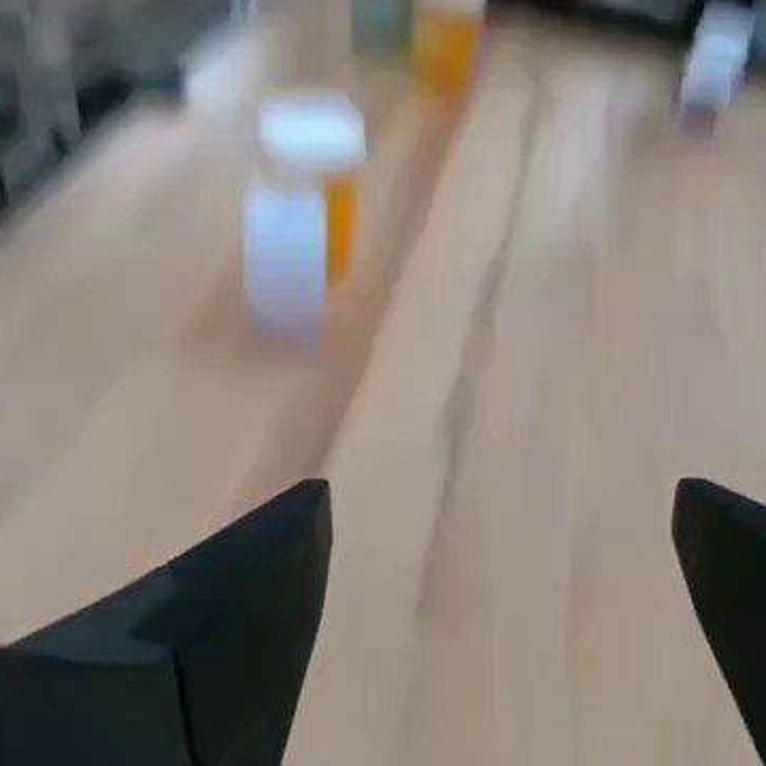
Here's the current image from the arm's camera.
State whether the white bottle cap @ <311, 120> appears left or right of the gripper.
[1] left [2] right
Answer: 1
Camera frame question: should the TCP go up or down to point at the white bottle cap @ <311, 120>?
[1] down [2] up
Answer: 2
